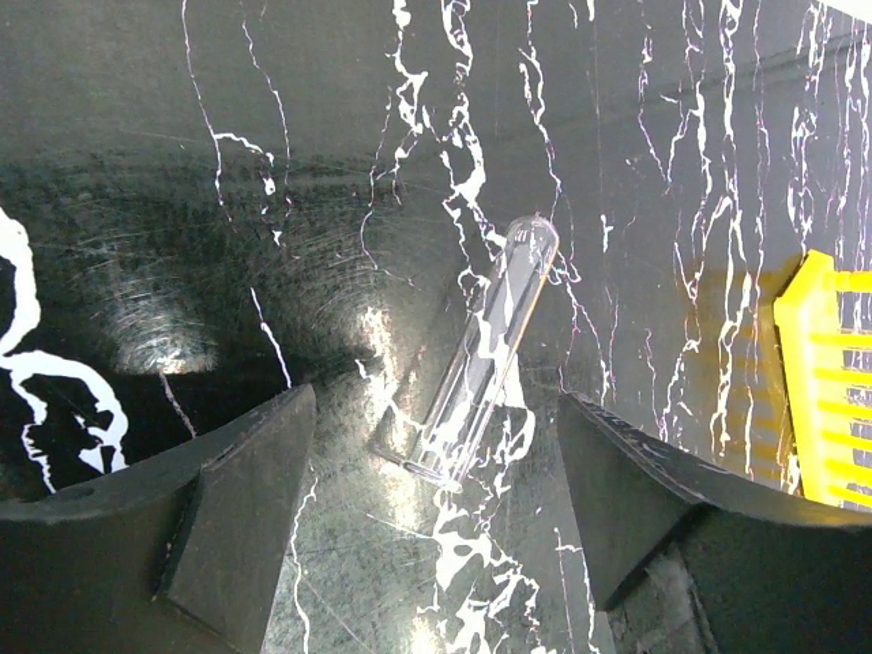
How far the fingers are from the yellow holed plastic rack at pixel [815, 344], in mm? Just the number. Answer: 356
